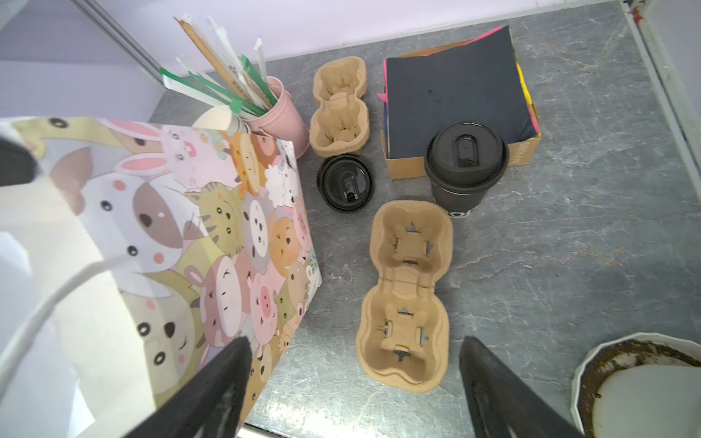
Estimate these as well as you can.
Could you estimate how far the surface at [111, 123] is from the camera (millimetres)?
~127 millimetres
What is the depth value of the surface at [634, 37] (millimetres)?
~405 millimetres
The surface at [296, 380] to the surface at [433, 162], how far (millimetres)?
~326 millimetres
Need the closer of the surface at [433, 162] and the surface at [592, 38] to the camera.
The surface at [433, 162]
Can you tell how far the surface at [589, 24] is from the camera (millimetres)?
~438 millimetres
